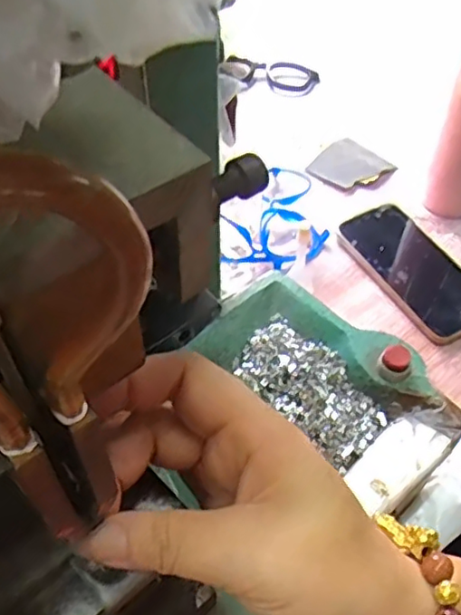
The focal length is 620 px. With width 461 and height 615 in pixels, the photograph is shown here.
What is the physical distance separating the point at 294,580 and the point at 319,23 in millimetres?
1274

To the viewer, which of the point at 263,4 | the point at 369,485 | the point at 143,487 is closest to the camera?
the point at 143,487

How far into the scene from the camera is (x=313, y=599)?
7.45 inches

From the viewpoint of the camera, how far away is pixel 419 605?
207 millimetres

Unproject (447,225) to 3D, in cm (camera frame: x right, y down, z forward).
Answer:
(22.0, -8.2, 62.0)

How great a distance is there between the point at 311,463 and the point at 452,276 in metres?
0.412

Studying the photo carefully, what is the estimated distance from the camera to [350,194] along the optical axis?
0.648m

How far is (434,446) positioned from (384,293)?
7.97 inches

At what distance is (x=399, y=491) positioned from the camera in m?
0.362

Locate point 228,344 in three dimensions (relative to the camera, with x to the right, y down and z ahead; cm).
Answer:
(-0.1, 2.7, 44.3)

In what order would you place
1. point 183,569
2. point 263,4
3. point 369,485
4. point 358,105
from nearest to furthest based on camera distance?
point 183,569
point 369,485
point 358,105
point 263,4

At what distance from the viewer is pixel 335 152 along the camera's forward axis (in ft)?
2.258

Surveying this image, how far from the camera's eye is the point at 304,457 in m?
0.210

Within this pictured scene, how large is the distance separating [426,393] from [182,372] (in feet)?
0.788

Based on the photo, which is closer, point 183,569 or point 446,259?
point 183,569

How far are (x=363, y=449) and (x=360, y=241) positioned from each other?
0.251 meters

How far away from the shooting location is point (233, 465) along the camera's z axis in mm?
217

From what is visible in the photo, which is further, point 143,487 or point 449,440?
point 449,440

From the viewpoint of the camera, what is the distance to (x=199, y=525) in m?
0.199

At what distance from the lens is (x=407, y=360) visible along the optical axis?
16.06 inches

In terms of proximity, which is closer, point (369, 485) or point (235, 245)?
point (369, 485)

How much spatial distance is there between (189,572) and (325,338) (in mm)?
269

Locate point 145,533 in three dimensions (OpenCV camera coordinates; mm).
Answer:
(-28, 75, 201)
